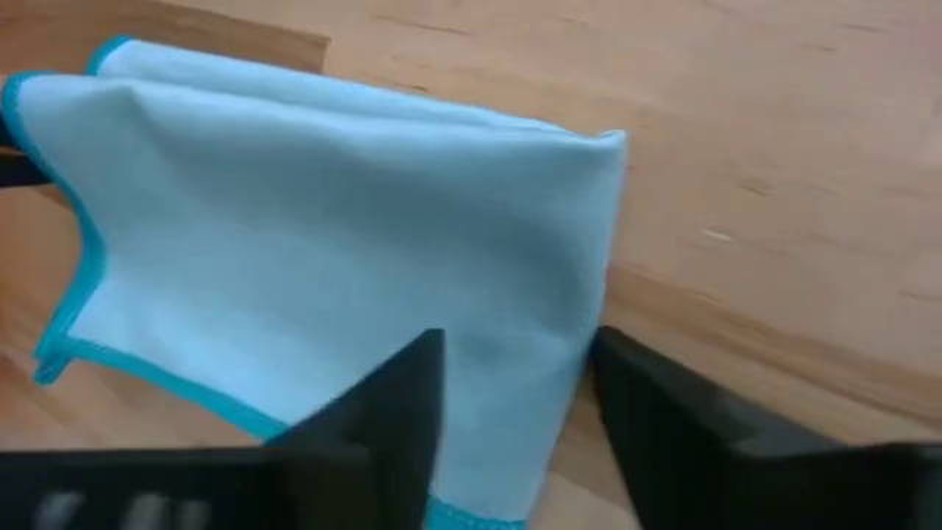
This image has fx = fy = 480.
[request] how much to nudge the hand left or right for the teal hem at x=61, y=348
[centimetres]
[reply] 16.3 centimetres left, approximately.
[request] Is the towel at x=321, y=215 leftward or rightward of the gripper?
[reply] Left, no doubt.
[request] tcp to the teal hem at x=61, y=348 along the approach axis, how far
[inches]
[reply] 2.2 inches along the approach axis.
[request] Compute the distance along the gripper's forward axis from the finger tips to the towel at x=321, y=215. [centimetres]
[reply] 3.1 centimetres.
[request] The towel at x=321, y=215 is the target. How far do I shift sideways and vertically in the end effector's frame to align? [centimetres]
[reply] Shift 5.3 centimetres left and 2.3 centimetres up.
